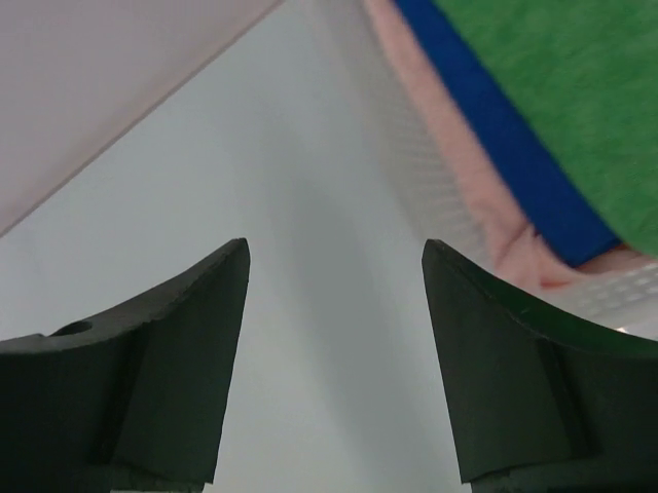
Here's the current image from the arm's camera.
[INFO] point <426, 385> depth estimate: 0.334 m
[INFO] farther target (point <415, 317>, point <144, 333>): Point <415, 317>
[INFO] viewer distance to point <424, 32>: 0.295 m
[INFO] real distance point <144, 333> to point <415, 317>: 0.294 m
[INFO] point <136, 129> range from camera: 0.473 m
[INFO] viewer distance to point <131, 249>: 0.476 m
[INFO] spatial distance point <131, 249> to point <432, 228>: 0.352 m
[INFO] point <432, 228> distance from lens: 0.339 m
